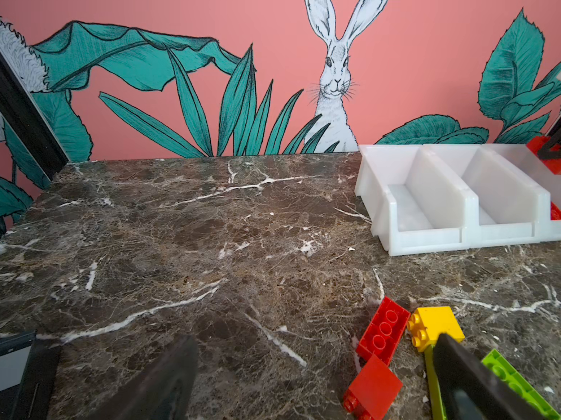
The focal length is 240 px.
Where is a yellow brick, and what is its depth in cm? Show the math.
Pixel: (431, 321)
Edge pixels: (411, 332), (456, 320)
Span in pixels = sqrt((456 - 411)**2 + (332 - 320)**2) = 47 px
True span ~ 4.8 cm
Distance from the camera = focal length * true span / span in pixels = 240 * 4.8 / 47 = 24.5 cm
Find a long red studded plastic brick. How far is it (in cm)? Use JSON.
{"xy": [383, 334], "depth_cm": 24.4}
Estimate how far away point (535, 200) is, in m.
0.345
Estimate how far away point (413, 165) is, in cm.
43.4
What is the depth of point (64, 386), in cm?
21.5
